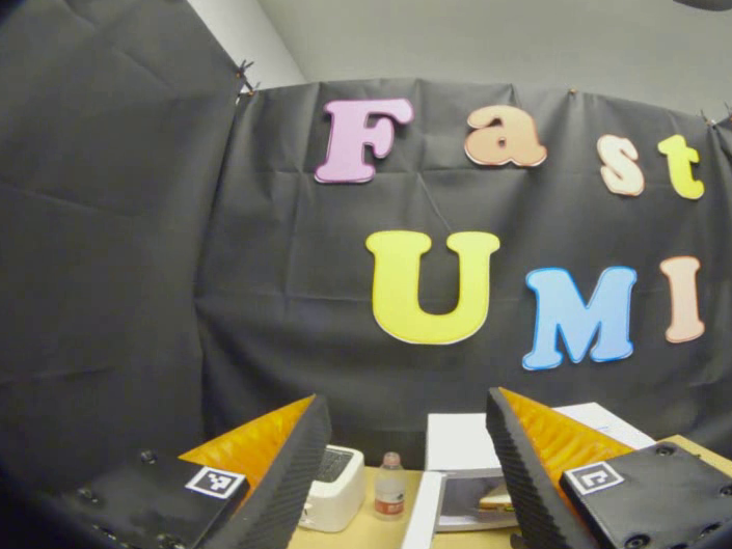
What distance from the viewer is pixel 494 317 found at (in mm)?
804

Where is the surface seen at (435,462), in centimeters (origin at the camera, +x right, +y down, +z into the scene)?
(10.7, 37.6, 48.5)

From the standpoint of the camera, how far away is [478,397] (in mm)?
771

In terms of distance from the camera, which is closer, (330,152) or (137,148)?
(137,148)

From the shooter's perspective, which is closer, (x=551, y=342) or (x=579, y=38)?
(x=551, y=342)

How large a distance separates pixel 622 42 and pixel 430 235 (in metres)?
2.463

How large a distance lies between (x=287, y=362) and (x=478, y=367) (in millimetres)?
495

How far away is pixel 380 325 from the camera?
32.90 inches

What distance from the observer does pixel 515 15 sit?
4.689ft

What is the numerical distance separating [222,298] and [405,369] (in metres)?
0.550

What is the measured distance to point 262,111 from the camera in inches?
41.52

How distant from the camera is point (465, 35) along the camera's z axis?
1768 millimetres

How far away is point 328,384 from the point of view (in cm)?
82.1

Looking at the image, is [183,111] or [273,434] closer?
[273,434]

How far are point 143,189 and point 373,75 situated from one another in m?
2.523

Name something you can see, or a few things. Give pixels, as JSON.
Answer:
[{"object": "open microwave door", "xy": [412, 542]}]

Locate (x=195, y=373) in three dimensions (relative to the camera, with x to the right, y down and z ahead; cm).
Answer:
(-51.0, 33.8, 85.6)

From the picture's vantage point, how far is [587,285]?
2.556ft
